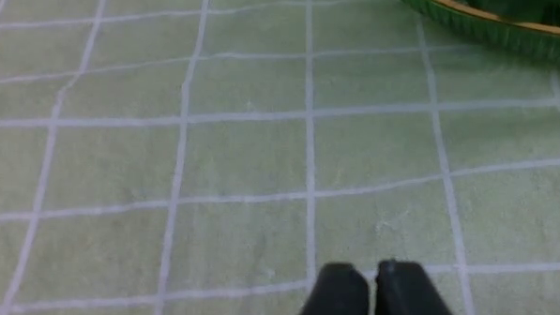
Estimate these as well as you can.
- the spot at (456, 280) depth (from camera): 26 centimetres
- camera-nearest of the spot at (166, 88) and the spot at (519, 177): the spot at (519, 177)
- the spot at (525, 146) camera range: 30 centimetres
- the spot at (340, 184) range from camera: 29 centimetres
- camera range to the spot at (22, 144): 32 centimetres
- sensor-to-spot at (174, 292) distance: 27 centimetres
